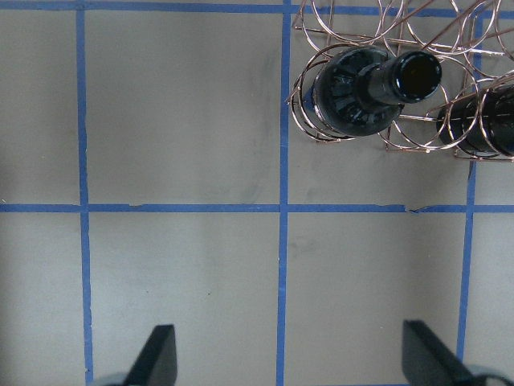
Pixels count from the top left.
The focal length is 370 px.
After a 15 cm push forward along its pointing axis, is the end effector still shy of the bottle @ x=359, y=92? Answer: No.
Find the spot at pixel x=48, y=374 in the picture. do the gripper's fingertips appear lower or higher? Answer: Higher.
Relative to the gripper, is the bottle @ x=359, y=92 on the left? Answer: No.
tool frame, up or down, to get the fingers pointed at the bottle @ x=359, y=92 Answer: Up.
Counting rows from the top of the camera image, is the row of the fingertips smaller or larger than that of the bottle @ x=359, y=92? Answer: Larger.
